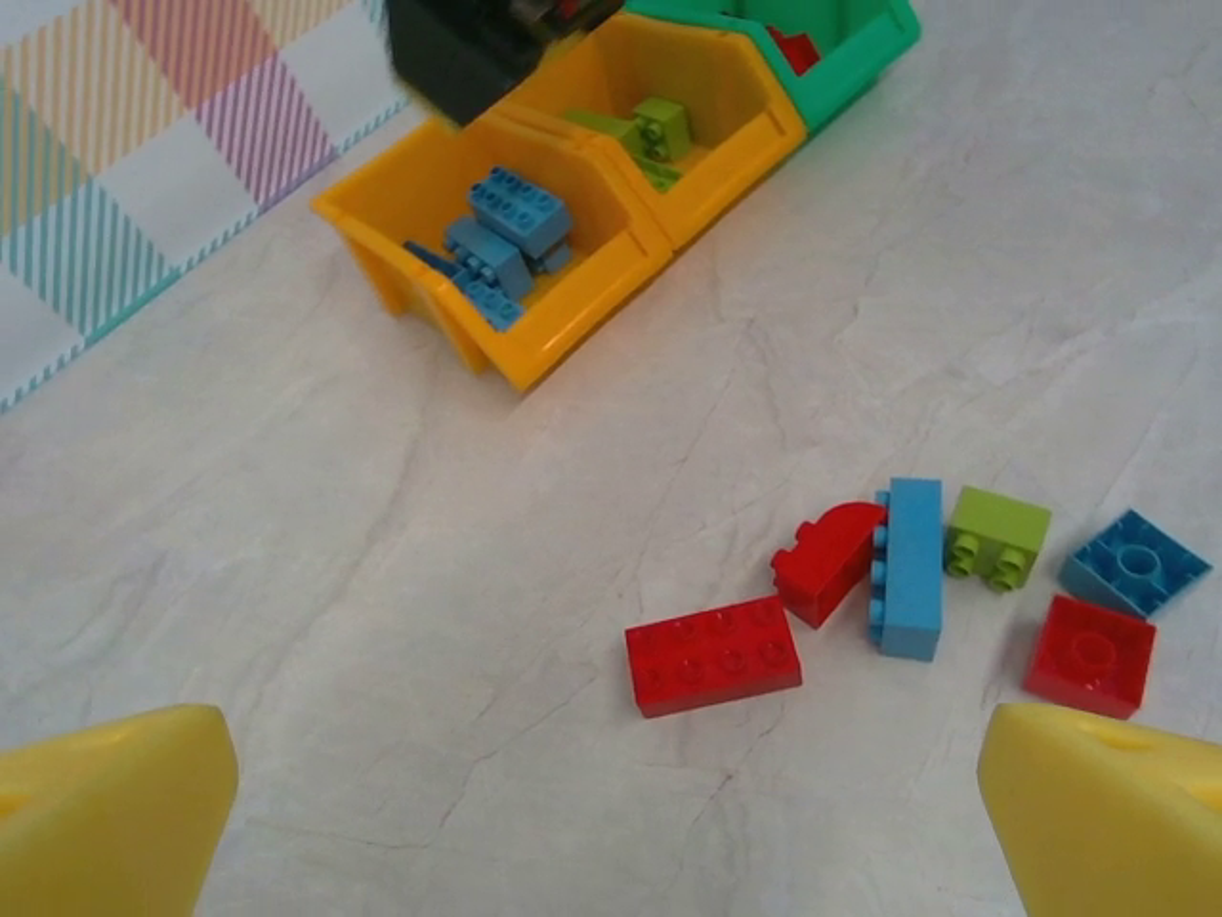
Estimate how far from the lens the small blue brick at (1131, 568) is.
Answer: Maybe 27.3 centimeters.
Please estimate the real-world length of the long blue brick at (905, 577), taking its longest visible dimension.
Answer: 6.8 centimeters.
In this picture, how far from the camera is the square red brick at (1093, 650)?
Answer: 25.2 centimeters, roughly.
